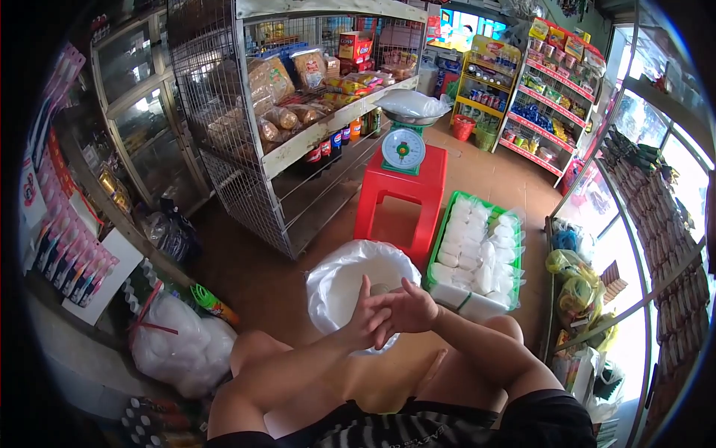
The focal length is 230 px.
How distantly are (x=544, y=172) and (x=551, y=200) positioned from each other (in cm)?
44.5

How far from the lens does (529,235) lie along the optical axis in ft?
4.34

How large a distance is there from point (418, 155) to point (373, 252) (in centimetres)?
35.7

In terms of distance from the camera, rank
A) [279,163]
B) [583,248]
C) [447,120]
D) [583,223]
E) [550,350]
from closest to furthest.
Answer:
[279,163] → [550,350] → [583,248] → [583,223] → [447,120]

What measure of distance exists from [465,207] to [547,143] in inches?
59.51

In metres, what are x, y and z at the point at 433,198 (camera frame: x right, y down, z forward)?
(0.212, -0.082, 0.777)

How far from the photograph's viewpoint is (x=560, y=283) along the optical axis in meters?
0.89

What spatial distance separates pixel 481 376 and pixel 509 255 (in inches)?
29.21

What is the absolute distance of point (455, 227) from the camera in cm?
103.9

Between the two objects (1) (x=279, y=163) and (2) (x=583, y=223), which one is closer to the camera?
(1) (x=279, y=163)

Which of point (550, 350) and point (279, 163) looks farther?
point (550, 350)

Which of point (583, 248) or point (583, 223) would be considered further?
point (583, 223)

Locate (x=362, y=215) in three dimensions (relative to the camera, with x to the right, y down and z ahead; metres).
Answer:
(-0.040, -0.029, 0.918)

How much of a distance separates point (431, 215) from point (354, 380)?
684 mm

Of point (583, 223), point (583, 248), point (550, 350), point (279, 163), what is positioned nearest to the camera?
point (279, 163)

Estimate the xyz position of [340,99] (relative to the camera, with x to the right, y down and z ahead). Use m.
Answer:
(-0.130, -0.501, 0.834)

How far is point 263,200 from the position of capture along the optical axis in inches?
26.21

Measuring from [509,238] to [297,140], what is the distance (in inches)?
42.31

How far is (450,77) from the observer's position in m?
2.42

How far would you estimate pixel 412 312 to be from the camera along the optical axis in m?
0.43

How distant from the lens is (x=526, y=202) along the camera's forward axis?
1.49m

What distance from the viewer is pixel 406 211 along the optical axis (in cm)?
121.5

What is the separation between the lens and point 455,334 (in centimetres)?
40.4
